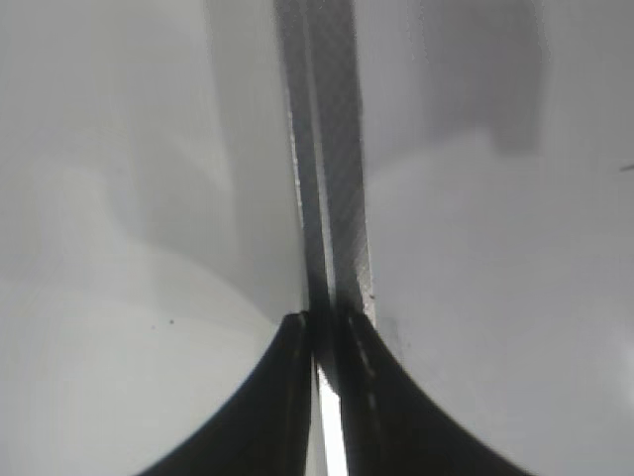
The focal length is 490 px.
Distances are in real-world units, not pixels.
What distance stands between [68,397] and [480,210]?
12.7 cm

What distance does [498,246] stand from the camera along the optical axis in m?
0.139

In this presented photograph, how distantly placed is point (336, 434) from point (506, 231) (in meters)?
0.074

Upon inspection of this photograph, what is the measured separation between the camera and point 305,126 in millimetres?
122

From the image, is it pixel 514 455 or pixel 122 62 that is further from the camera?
pixel 514 455

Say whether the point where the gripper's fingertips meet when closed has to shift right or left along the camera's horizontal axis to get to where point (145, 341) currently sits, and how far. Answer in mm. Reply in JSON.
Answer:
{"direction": "left", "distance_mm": 51}

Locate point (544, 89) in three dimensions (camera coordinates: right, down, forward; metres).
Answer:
(0.059, -0.034, 0.128)

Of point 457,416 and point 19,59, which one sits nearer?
point 19,59

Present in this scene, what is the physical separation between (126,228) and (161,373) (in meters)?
0.043

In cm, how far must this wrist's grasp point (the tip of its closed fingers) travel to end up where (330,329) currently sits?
1.1

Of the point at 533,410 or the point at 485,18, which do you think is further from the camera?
the point at 533,410

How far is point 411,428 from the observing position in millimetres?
72

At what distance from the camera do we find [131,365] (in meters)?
0.139

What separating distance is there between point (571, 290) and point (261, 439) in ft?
0.369

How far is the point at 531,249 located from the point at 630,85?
50 millimetres

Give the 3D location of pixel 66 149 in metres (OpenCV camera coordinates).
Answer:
(-0.062, -0.018, 0.122)

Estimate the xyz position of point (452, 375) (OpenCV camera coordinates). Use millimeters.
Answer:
(41, 47, 149)

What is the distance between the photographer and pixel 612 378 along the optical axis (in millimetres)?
154

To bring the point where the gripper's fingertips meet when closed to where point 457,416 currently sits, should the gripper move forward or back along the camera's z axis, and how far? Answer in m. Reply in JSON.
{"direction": "forward", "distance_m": 0.033}

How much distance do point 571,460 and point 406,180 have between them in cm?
11.1

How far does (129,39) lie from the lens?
0.385ft

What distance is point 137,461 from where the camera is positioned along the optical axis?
147 mm

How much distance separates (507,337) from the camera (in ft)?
0.482

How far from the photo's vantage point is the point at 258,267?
135mm

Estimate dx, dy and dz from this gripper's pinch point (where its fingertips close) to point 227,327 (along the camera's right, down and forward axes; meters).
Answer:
(-0.028, -0.005, 0.018)
